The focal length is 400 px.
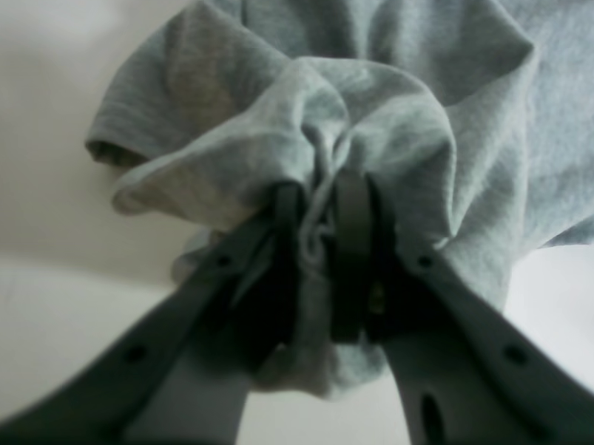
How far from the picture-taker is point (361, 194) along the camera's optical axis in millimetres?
102

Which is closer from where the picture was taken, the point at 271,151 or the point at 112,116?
the point at 271,151

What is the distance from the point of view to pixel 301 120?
0.389 ft

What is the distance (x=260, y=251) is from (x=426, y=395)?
4.8cm

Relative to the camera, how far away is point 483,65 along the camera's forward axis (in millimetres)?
204

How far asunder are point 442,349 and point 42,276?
207mm

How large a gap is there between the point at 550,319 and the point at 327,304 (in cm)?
18.9

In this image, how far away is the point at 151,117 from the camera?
0.186 metres

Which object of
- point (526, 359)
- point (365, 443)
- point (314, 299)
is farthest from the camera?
point (365, 443)

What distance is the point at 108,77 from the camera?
0.771 feet

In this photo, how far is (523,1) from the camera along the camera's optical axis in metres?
0.221

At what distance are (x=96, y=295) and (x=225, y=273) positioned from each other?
15.5 centimetres

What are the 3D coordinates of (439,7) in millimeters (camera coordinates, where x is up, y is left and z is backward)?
(117, -77, -212)

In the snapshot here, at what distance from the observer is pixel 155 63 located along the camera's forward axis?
192 mm

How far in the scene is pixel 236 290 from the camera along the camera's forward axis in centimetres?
8.4

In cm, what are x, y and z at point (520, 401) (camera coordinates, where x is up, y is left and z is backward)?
(-2.4, -3.0, -5.1)

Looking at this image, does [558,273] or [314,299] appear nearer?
[314,299]
